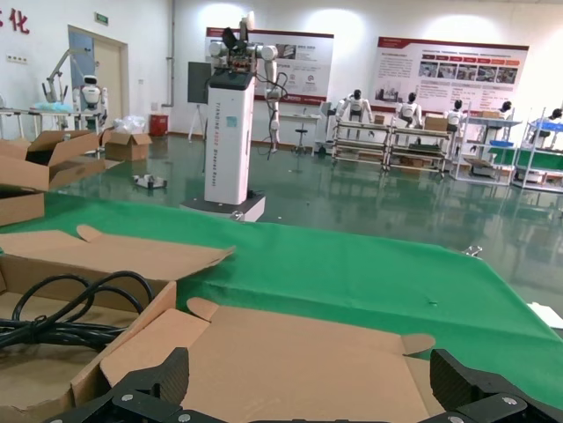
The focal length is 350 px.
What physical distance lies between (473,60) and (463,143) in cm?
147.7

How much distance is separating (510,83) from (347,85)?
2.731 m

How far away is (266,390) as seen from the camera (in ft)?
1.063

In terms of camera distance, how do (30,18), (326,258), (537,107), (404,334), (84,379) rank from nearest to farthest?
(84,379) < (404,334) < (326,258) < (30,18) < (537,107)

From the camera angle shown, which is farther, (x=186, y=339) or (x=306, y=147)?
(x=306, y=147)

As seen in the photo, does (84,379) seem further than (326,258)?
No

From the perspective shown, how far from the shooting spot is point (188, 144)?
666.1cm

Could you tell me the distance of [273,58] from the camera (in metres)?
2.543

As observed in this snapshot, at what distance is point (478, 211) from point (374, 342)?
171.85 inches

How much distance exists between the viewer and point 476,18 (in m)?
5.678

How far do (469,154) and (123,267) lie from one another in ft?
21.060

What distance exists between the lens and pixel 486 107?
5.967m

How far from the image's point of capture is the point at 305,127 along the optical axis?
259.18 inches

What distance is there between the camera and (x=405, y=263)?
2.216 feet

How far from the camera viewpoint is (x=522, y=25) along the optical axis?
18.296 ft

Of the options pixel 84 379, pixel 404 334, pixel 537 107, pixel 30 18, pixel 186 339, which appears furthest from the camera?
pixel 537 107

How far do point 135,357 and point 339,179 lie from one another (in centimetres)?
495.7

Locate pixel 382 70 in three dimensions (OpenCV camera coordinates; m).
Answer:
(1.762, -2.540, 6.115)

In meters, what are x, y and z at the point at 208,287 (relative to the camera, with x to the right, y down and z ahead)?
(-0.112, 0.111, 0.518)

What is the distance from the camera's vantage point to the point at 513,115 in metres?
5.784

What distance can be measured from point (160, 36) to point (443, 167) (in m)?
5.686

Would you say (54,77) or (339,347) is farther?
(54,77)

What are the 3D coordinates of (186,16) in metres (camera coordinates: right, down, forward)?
(-1.828, -3.735, 6.474)
